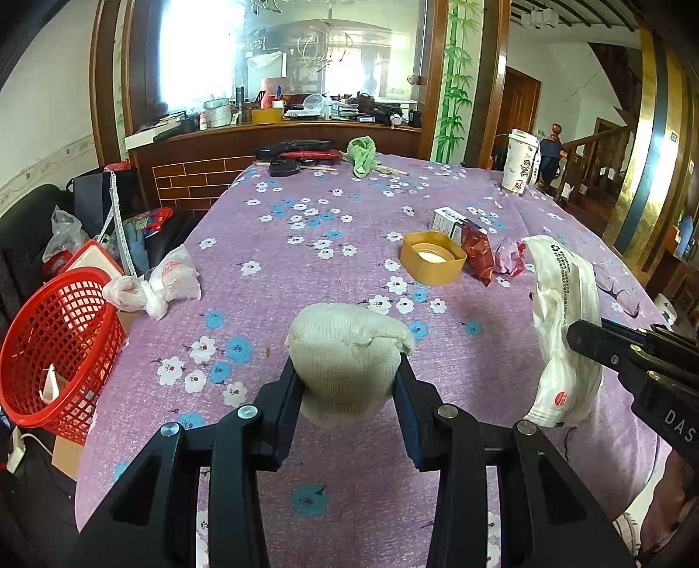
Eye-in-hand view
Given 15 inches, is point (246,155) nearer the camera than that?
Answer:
No.
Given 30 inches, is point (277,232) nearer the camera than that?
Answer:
Yes.
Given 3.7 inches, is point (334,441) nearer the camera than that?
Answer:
No.
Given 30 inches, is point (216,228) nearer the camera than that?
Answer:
Yes.
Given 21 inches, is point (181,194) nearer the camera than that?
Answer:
No.
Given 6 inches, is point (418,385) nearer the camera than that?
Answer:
Yes.
